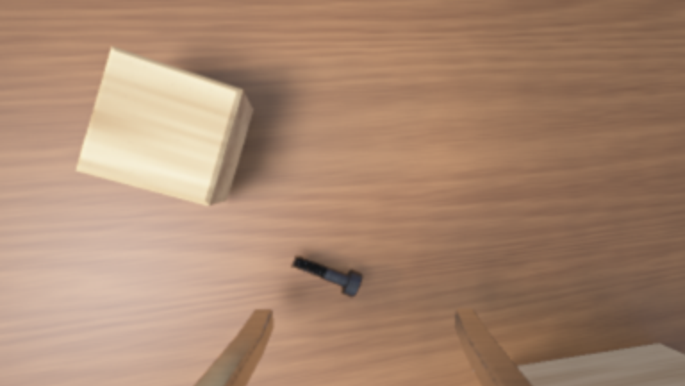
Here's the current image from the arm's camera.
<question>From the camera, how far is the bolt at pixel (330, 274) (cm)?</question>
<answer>16.7 centimeters</answer>
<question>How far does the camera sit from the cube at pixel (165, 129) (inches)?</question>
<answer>5.1 inches</answer>
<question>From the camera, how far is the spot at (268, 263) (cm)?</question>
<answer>17.3 centimeters</answer>
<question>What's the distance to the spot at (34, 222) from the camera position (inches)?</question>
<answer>6.4 inches</answer>
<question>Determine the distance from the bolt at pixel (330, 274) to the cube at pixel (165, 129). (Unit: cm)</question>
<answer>8.2 centimeters</answer>
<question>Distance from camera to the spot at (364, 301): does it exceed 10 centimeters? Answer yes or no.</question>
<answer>yes</answer>
